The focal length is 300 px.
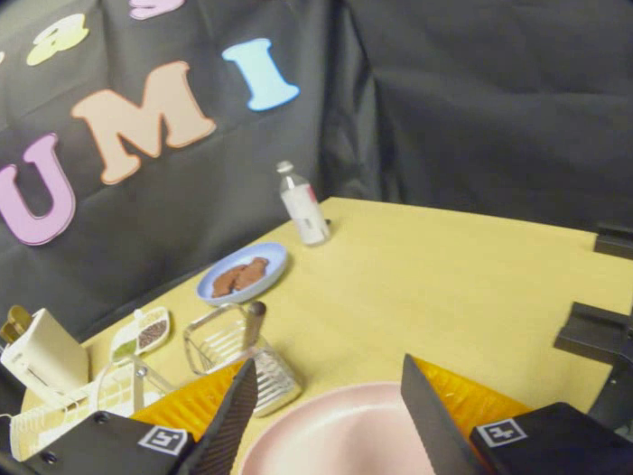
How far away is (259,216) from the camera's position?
96.4 cm

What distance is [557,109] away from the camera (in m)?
0.518

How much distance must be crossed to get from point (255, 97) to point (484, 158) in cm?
77.6

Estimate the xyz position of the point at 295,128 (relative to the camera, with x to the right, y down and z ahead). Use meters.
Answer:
(-0.074, -0.431, 0.958)

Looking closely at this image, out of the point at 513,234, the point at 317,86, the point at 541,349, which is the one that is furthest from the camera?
the point at 317,86

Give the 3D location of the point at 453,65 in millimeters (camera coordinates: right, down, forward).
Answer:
(415, -624, 698)

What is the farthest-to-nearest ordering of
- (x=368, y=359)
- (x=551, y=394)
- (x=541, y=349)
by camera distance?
(x=368, y=359) → (x=541, y=349) → (x=551, y=394)

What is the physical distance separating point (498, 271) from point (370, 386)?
26.5 centimetres

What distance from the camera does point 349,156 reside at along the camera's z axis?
1.074 m

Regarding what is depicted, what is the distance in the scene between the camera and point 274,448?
20.5 centimetres

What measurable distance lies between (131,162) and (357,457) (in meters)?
0.931

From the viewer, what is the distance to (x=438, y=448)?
0.071 metres

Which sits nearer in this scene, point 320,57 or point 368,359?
point 368,359

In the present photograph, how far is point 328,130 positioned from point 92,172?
812 mm

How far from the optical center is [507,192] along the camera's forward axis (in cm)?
79.9

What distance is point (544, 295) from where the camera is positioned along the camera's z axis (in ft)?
0.942

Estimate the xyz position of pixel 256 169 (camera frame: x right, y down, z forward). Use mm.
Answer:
(-195, -256, 931)

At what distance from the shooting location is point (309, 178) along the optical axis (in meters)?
1.000

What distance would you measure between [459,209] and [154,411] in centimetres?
111.4

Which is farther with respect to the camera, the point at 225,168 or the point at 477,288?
the point at 225,168

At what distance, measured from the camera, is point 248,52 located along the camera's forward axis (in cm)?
81.0

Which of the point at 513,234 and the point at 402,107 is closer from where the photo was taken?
the point at 513,234

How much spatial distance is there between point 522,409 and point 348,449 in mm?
201
